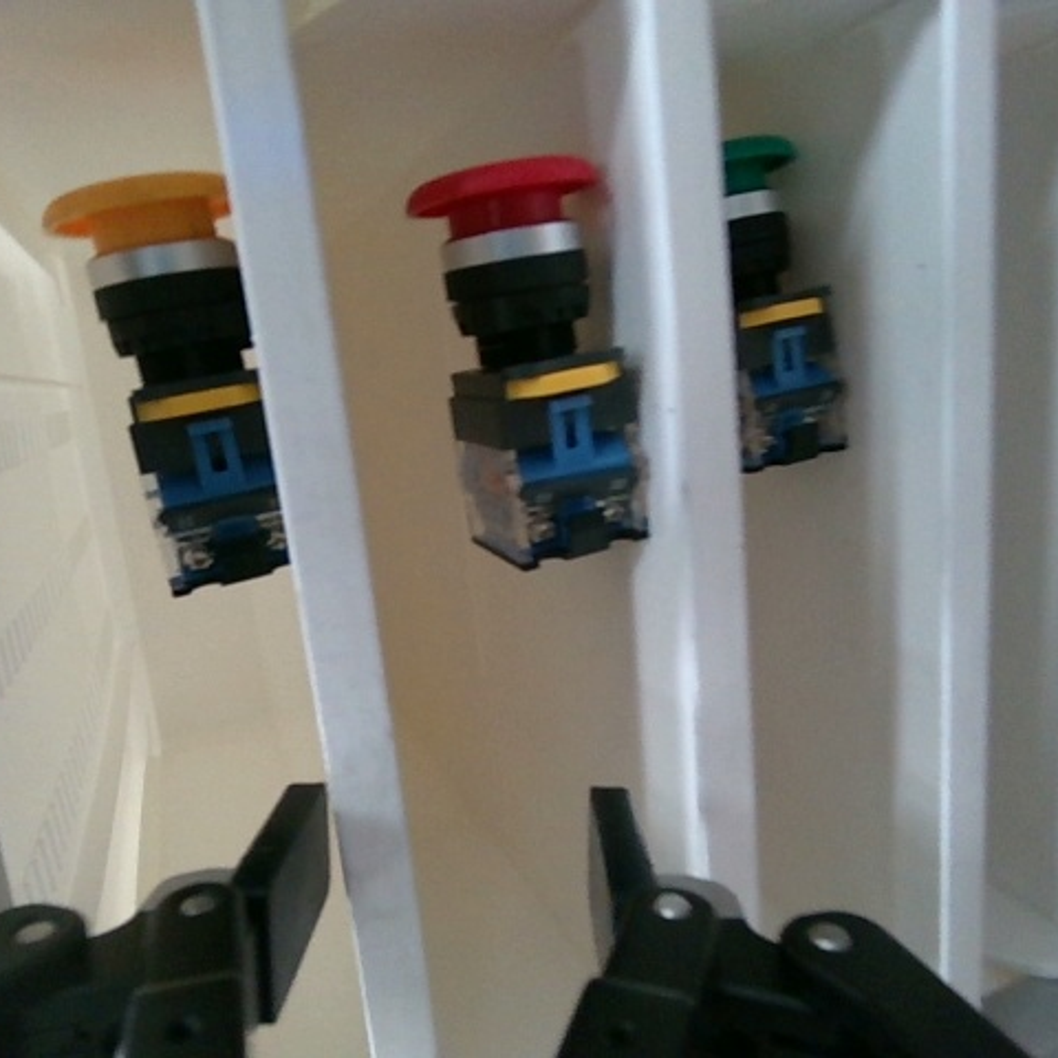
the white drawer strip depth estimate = 0.13 m.
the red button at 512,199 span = 0.04 m.
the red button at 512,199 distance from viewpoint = 0.16 m.
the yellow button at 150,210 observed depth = 0.15 m.
